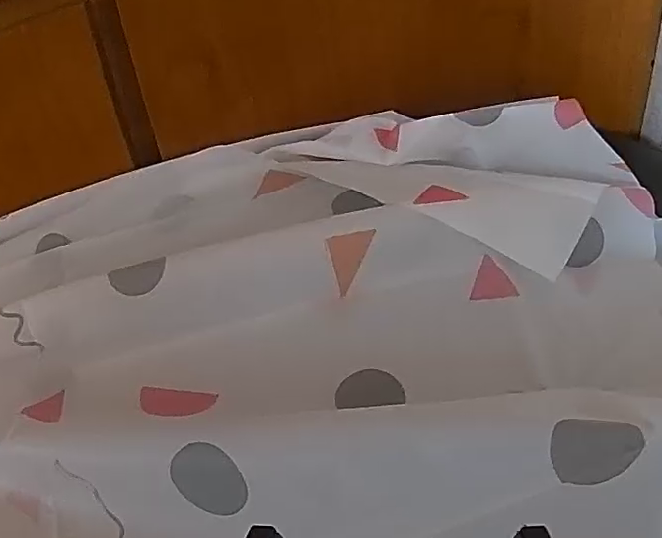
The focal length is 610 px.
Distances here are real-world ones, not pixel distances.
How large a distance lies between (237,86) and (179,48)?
4.5 centimetres

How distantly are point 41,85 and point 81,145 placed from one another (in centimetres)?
4.9

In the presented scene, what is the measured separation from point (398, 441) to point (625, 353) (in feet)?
0.44

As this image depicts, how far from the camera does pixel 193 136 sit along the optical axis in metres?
0.38

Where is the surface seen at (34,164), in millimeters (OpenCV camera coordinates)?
(-192, -74, 359)

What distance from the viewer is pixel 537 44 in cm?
38.8

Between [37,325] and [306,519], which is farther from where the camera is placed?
[37,325]

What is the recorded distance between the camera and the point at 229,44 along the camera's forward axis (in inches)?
13.70

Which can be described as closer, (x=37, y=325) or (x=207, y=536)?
(x=207, y=536)

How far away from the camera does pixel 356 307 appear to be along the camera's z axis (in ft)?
0.93

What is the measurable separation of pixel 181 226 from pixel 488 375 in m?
0.20

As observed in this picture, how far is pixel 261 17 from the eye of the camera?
34.2 centimetres

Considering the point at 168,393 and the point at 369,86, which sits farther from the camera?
the point at 369,86

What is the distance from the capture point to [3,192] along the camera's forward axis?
14.30 inches

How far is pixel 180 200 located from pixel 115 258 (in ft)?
0.18

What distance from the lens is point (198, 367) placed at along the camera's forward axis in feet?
0.89

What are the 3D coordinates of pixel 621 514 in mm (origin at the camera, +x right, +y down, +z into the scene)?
(91, 75, 163)

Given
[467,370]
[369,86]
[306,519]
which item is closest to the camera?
[306,519]

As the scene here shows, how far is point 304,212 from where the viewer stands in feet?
1.10

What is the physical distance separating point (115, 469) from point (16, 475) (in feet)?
0.21

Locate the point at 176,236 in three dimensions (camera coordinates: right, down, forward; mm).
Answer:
(-88, -20, 341)

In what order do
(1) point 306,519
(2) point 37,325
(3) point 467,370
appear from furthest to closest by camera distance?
(2) point 37,325
(3) point 467,370
(1) point 306,519

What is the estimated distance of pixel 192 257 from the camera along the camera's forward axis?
0.935ft
